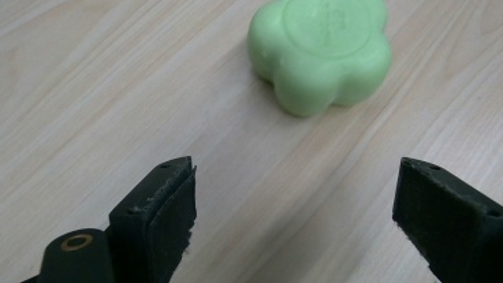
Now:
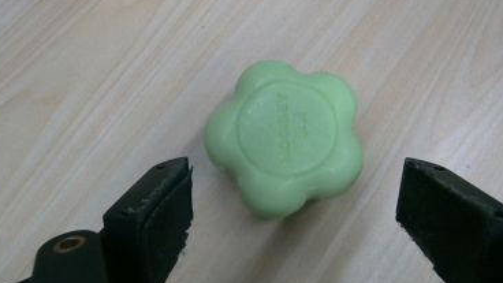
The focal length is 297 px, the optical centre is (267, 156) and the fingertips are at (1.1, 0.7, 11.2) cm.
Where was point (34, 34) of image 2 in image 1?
out of view
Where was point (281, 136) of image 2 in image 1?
[322, 26]
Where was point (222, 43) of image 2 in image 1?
out of view
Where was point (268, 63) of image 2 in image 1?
out of view
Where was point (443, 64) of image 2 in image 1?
[458, 13]
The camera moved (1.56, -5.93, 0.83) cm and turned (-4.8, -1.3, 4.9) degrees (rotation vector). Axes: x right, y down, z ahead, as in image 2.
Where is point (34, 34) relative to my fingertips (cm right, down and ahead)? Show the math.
Match in image 1: out of view, so can't triangulate
Estimated depth ≈ 16.2 cm
Right of the camera ≈ -12.9 cm
Down from the camera ≈ -6.7 cm
Offset = (right, down, depth) − fingertips = (-12.9, -6.7, 16.2) − (1.1, 0.7, 11.2) = (-14.0, -7.4, 5.0) cm
Between the fingers? no
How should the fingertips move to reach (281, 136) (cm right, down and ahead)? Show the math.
Match in image 1: (322, 26)
Lens distortion: small
Corrected for the turn = (322, 26) rotated by (4.8, 1.3, -4.9) degrees = (319, -10)
Parallax in y = -10 − 136 = -146 px
Pixels from centre = -10 − 156 = -166 px
Depth = (focal length × move down − pixels from centre × move ahead) ÷ parallax = (297 × (-5.93) − (-166) × 0.83) ÷ (-146) = (-1761.21 − (-137.78)) ÷ (-146) = -1623.43 ÷ (-146) = 11.1 cm
Right of the camera = (x − centre x) × depth ÷ focal length = (281 − 267) × 11.1 ÷ 297 = 0.5 cm
Down from the camera = (y − centre y) × depth ÷ focal length = (136 − 156) × 11.1 ÷ 297 = -0.7 cm
Offset = (right, down, depth) − fingertips = (0.5, -0.7, 11.1) − (1.1, 0.7, 11.2) = (-0.6, -1.4, -0.1) cm
Between the fingers? maybe
